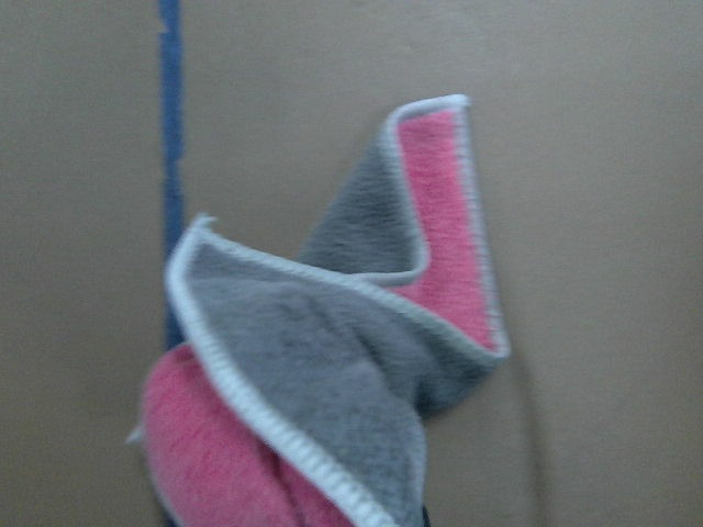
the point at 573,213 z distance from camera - 204 mm
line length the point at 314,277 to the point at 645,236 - 133 mm
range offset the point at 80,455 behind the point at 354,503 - 57 mm
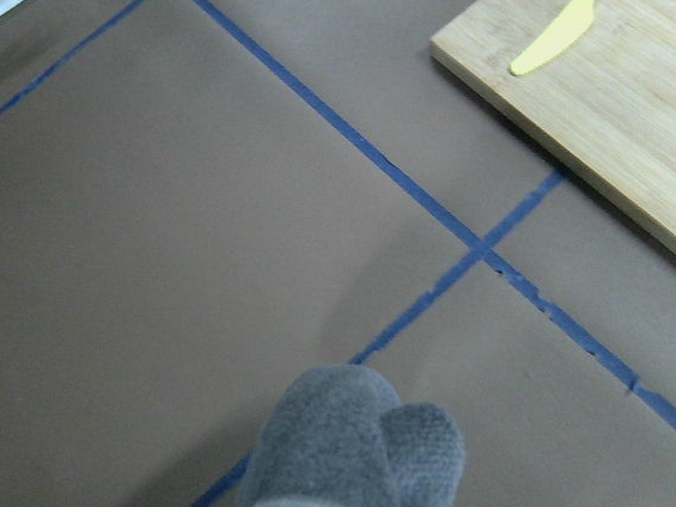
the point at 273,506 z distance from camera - 205 mm
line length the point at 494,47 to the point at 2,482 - 480 mm
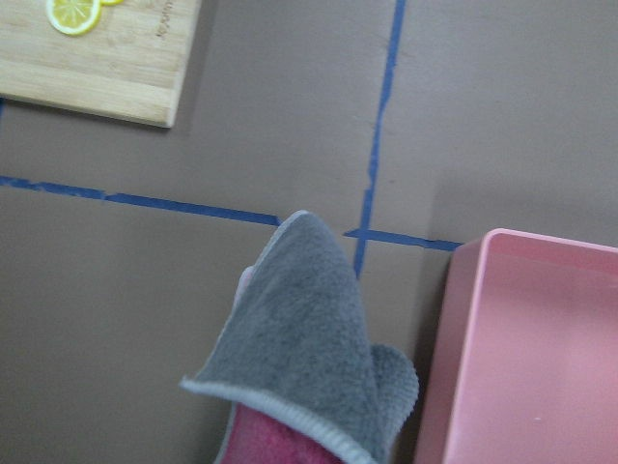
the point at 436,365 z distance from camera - 420 mm
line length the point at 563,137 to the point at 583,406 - 272 mm
